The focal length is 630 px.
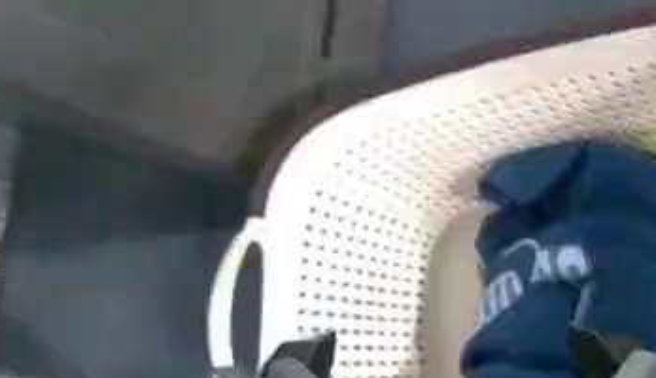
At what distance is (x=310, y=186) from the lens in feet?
1.52

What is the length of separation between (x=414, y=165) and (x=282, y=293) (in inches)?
5.82

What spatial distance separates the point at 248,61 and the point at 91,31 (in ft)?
0.45

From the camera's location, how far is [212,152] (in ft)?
1.77

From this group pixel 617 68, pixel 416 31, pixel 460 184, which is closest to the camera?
pixel 617 68

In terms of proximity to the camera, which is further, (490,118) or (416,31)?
(416,31)

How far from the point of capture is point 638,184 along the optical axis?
15.74 inches

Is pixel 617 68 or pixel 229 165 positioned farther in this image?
pixel 229 165

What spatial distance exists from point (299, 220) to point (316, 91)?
19.3 centimetres

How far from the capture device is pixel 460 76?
40.7cm

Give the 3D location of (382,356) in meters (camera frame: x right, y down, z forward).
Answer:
(0.047, 0.139, 0.515)

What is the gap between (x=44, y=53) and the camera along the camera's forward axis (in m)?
0.42

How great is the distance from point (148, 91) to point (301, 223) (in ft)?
0.48

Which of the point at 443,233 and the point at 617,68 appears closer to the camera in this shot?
the point at 617,68

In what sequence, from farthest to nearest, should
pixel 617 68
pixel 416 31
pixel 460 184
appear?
pixel 416 31
pixel 460 184
pixel 617 68

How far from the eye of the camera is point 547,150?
0.46 metres

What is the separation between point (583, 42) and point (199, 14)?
298 mm

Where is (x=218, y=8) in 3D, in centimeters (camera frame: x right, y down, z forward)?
(-8.5, -14.5, 52.4)

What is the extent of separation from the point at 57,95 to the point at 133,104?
51 mm

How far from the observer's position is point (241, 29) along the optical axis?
543mm

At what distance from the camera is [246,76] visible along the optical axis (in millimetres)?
545

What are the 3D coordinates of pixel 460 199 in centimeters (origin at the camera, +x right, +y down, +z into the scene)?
(11.7, 0.9, 54.0)

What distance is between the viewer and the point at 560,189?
0.46m
